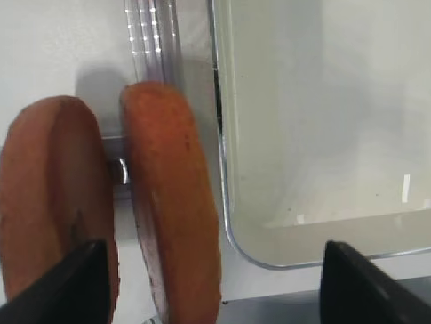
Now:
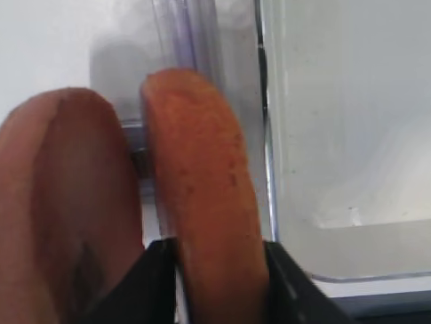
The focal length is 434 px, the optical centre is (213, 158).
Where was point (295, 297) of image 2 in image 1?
on the gripper
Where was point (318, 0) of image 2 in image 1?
[259, 40]
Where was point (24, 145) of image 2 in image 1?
[38, 128]
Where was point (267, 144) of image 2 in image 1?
[222, 155]
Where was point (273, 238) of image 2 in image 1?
[228, 239]
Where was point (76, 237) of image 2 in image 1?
[74, 203]
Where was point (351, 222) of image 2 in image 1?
[292, 223]
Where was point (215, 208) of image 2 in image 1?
[184, 169]
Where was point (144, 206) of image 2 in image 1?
[116, 208]
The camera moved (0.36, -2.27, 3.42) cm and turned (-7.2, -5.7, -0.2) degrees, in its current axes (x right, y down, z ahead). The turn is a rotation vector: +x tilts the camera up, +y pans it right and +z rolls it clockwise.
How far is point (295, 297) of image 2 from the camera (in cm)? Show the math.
Same point in image 1: it moves with the camera, so can't triangulate
Depth by eye ≈ 8.7 cm
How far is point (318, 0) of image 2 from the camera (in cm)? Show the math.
Same point in image 1: (259, 40)
Lens distortion: small
With the camera's turn undone = (259, 40) rotated by (7.2, 5.7, 0.2) degrees = (307, -23)
Shift in y = -23 − 0 = -23 px
Pixels from centre = -23 − 158 = -181 px
Depth = (focal length × move down − pixels from centre × move ahead) / shift = (434 × (-2.27) − (-181) × 3.42) / (-23) = (-985.18 − (-619.02)) / (-23) = -366.16 / (-23) = 15.9 cm
